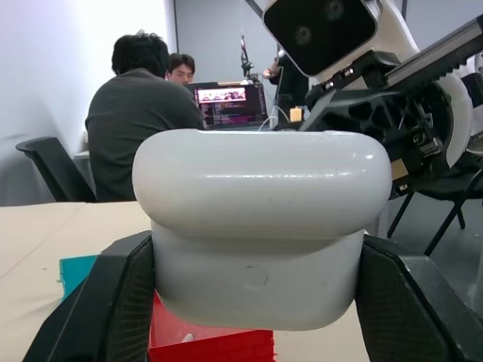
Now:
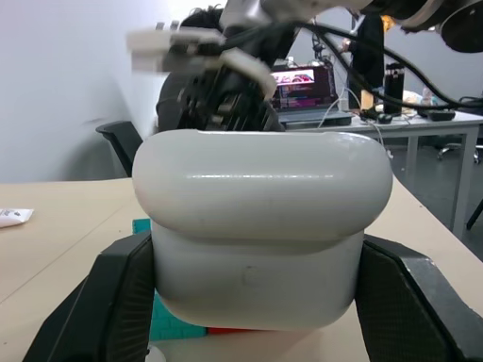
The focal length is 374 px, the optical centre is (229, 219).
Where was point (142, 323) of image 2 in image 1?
on the gripper
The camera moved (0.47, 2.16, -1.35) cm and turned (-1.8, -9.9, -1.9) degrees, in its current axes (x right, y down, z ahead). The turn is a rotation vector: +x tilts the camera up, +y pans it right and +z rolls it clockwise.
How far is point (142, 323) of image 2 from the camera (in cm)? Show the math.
In image 1: it moves with the camera, so can't triangulate
Depth by eye ≈ 8.0 cm
